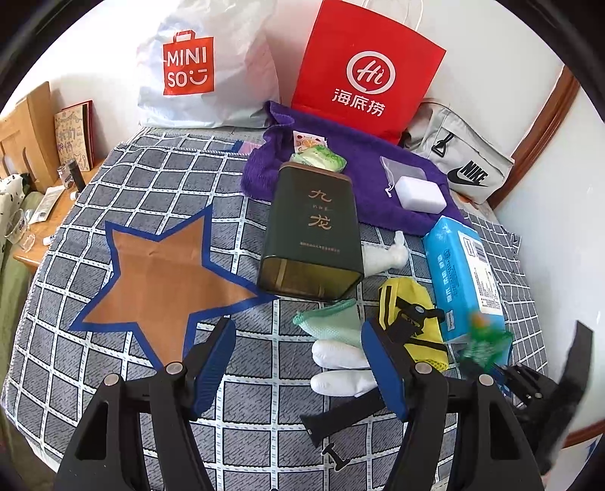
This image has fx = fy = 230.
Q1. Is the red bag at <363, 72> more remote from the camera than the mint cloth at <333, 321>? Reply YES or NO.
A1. YES

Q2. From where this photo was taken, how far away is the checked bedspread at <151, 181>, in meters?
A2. approximately 0.242 m

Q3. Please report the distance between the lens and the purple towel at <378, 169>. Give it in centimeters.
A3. approximately 37.0 cm

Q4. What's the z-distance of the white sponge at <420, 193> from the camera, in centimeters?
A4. approximately 31.3 cm

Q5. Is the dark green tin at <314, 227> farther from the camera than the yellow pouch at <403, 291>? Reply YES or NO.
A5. NO

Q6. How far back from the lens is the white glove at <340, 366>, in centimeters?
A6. approximately 16.6 cm

